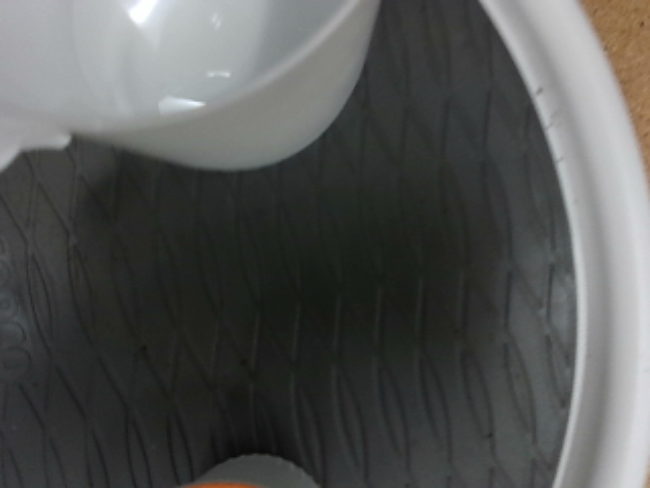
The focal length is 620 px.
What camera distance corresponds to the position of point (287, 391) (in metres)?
0.15

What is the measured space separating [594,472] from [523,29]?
0.332 feet

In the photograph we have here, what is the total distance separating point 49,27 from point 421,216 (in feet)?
0.29

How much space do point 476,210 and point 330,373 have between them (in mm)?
52

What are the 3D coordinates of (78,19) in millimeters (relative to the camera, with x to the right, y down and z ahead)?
(-55, -48, 133)

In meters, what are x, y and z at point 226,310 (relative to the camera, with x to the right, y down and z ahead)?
(-0.026, 0.016, 0.148)

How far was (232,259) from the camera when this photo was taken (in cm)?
14.8

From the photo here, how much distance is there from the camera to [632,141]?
13.9cm

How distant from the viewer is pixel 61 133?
12.2 cm

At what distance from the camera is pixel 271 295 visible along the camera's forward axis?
0.484 ft

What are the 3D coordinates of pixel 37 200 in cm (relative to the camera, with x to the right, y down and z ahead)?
(-7.0, -1.0, 14.8)

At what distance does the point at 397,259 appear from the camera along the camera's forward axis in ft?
0.48

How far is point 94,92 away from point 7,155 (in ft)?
0.10

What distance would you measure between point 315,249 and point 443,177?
0.115 ft

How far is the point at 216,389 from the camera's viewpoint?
0.15 metres

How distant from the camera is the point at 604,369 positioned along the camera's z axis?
141mm

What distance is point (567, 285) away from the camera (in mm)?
147
